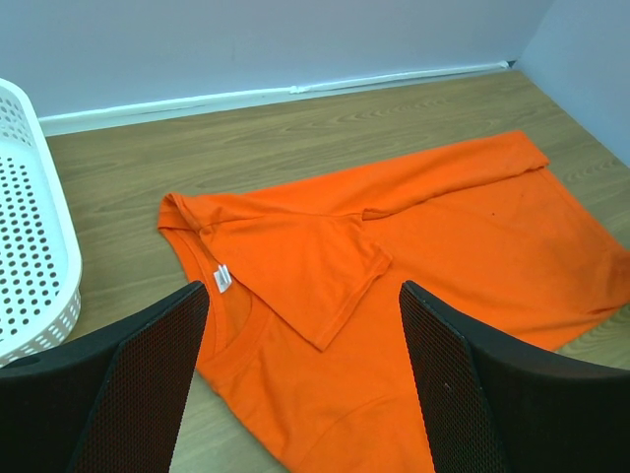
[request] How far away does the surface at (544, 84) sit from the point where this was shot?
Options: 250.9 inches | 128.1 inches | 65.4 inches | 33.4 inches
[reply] 33.4 inches
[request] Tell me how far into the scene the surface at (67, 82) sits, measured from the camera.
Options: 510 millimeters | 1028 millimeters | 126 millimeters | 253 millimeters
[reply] 510 millimeters
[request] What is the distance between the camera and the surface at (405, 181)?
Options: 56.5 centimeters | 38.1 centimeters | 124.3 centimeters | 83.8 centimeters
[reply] 56.5 centimeters
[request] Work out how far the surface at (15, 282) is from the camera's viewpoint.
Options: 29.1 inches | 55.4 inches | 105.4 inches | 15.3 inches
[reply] 15.3 inches
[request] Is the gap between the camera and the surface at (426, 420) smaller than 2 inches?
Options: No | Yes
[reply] No
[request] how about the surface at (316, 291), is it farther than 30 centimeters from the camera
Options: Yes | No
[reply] Yes
